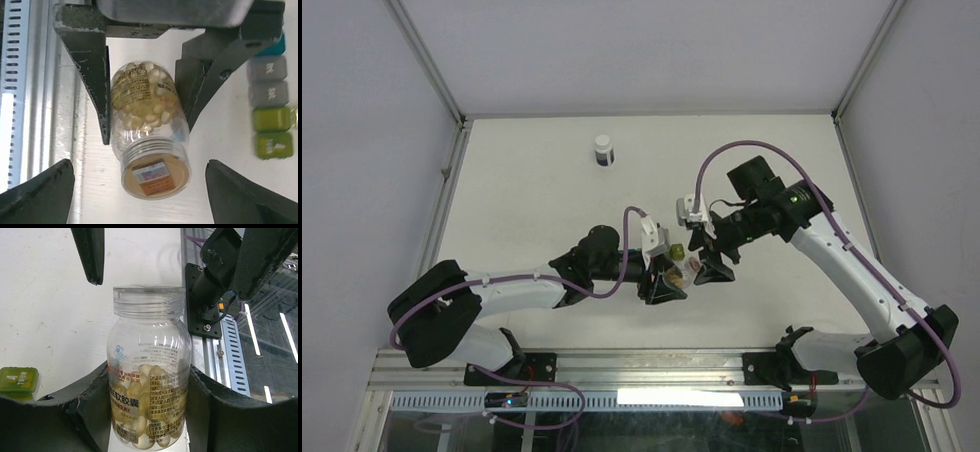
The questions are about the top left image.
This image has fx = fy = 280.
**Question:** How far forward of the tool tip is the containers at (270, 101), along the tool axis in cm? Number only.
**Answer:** 14.4

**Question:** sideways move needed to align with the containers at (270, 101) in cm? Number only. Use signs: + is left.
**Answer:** -14.3

